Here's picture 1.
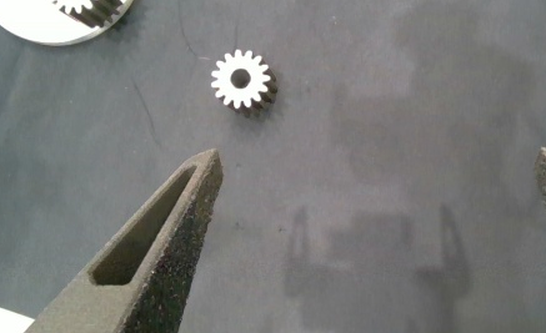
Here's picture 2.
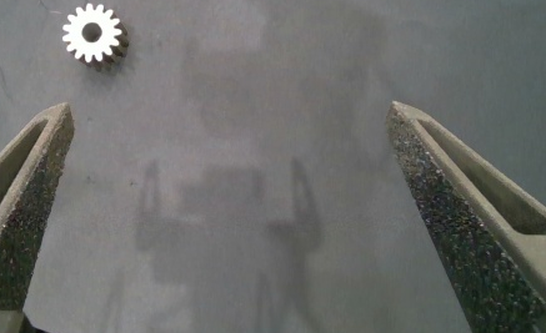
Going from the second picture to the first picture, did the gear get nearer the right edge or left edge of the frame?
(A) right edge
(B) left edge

(A) right edge

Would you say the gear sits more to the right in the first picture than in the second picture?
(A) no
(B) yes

(B) yes

